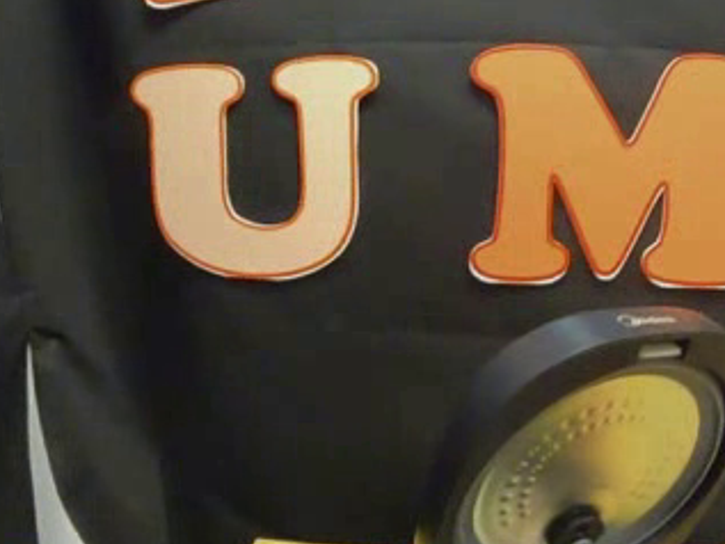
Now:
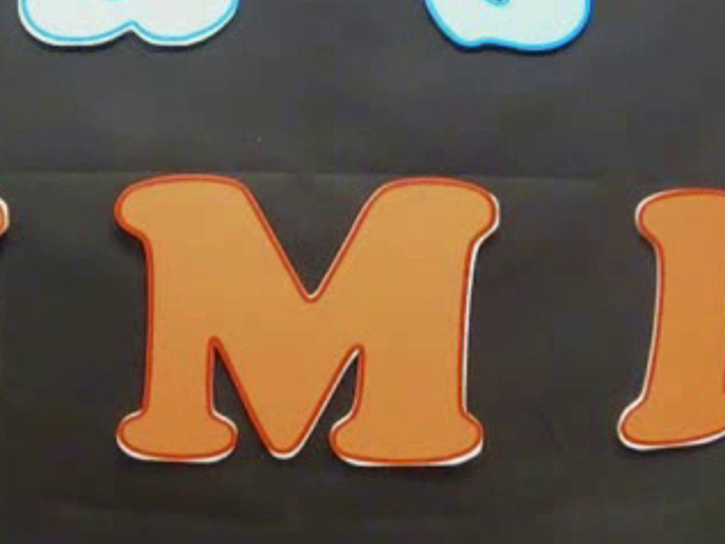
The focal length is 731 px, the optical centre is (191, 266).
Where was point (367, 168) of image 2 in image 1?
[660, 45]
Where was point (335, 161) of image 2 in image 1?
[636, 38]
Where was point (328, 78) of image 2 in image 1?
out of view
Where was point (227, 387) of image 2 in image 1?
[562, 217]
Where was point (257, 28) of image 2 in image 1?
out of view
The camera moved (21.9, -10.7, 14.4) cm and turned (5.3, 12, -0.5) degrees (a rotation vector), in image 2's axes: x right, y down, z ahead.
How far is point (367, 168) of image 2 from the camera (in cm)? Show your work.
In image 1: (660, 45)
Lens distortion: too large to triangulate
Depth by eye ≈ 64.5 cm
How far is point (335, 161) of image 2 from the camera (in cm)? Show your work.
In image 1: (636, 38)
Lens distortion: too large to triangulate
Depth by eye ≈ 64.9 cm
